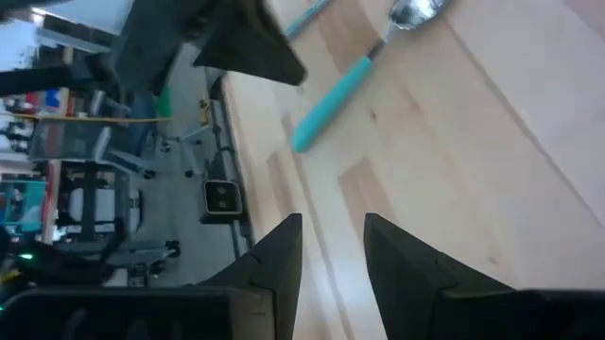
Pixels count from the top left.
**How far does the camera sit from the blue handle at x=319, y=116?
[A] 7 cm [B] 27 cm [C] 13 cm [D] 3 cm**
B

